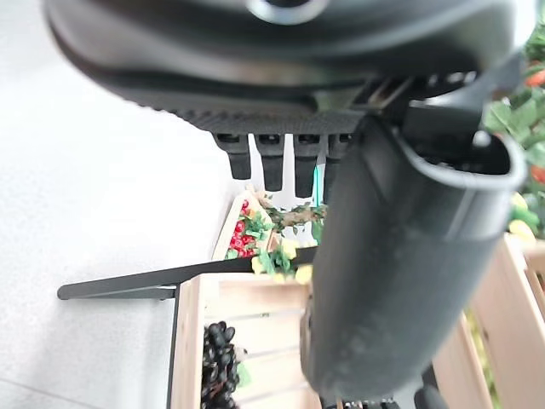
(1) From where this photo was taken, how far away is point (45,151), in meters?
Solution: I'd estimate 0.55 m.
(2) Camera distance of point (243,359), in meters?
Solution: Maybe 0.44 m.
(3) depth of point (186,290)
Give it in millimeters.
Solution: Approximately 404 mm.
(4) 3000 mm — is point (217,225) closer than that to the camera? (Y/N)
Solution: Y
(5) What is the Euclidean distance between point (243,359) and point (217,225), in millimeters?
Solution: Around 756 mm, point to point.
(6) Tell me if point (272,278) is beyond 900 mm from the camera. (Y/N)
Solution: N
